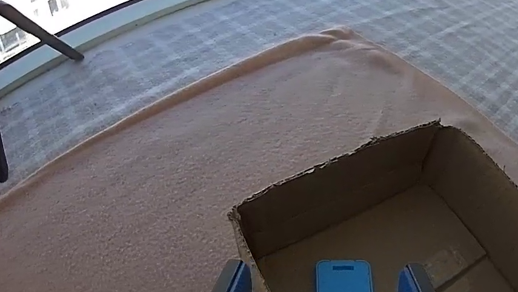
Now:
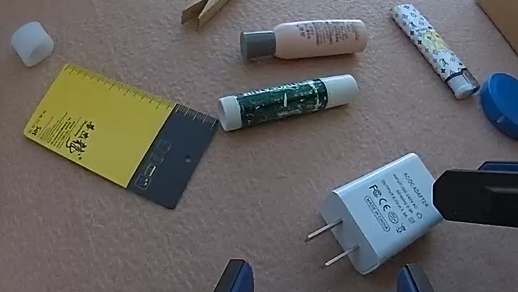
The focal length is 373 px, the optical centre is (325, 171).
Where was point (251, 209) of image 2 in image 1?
out of view
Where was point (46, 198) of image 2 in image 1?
out of view
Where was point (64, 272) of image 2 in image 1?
out of view
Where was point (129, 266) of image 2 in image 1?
out of view
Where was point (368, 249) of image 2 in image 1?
out of view
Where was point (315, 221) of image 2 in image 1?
out of view
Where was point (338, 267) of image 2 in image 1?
out of view
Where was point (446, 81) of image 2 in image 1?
out of view
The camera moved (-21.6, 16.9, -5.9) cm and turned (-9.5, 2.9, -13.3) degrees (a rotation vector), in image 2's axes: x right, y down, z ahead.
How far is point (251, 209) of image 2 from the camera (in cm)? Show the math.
In image 1: out of view, so can't triangulate
Depth ~ 15.8 cm
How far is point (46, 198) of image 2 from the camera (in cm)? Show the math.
In image 1: out of view, so can't triangulate
Depth ~ 13.2 cm
